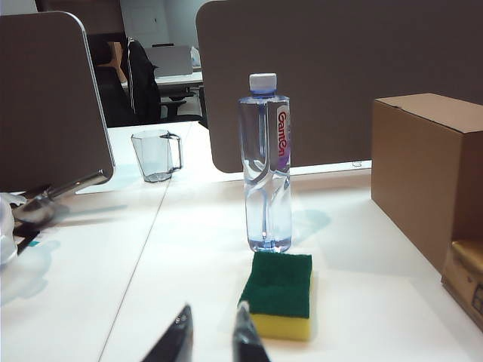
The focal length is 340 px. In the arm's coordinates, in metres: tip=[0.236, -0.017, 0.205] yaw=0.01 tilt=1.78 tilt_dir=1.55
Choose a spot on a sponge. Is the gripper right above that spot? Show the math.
Sponge: at (281, 294)
Spot straight below the gripper: below the picture
Offset right in the picture ≈ 0.026 m
Offset up in the picture ≈ 0.220 m
Picture right, in the arm's axes = (cos(yaw), sin(yaw)) = (cos(0.01), sin(0.01)) = (1.000, 0.010)
Picture up, in the arm's axes = (-sin(yaw), cos(yaw)) = (-0.010, 1.000)
Move = offset right · picture right + offset up · picture up = 0.026 · (1.000, 0.010) + 0.220 · (-0.010, 1.000) = (0.024, 0.220) m
Goal = tip + move = (0.236, -0.017) + (0.024, 0.220) = (0.260, 0.203) m
Distance to move = √(0.024² + 0.220²) = 0.221 m
Lined up (within 0.02 m)? 0.221 ≥ 0.02, so no
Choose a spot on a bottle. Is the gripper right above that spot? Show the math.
Bottle: at (265, 161)
Spot straight below the gripper: below the picture
Offset right in the picture ≈ 0.025 m
Offset up in the picture ≈ 0.325 m
Picture right, in the arm's axes = (cos(yaw), sin(yaw)) = (cos(0.01), sin(0.01)) = (1.000, 0.010)
Picture up, in the arm's axes = (-sin(yaw), cos(yaw)) = (-0.010, 1.000)
Move = offset right · picture right + offset up · picture up = 0.025 · (1.000, 0.010) + 0.325 · (-0.010, 1.000) = (0.022, 0.325) m
Goal = tip + move = (0.236, -0.017) + (0.022, 0.325) = (0.258, 0.308) m
Distance to move = √(0.022² + 0.325²) = 0.326 m
Lined up (within 0.02 m)? 0.326 ≥ 0.02, so no
